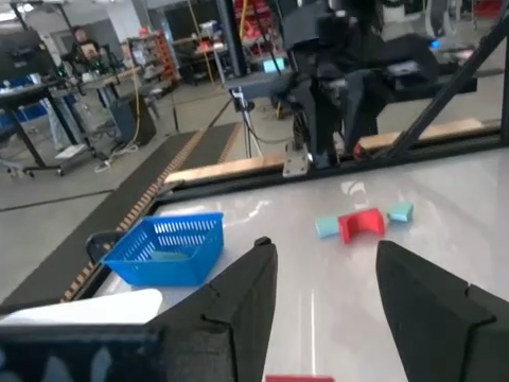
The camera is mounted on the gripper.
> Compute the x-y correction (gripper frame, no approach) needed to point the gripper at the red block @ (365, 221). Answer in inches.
right 3.5; down 6.1
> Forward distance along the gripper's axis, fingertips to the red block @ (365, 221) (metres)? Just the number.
0.365
